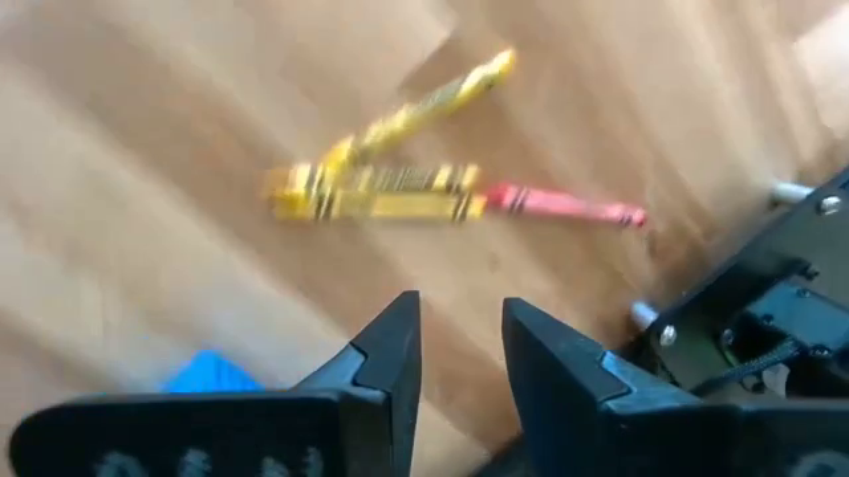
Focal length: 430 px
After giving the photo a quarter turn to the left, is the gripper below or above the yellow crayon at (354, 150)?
above
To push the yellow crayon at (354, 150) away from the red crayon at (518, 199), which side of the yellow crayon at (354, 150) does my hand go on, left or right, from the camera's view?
right
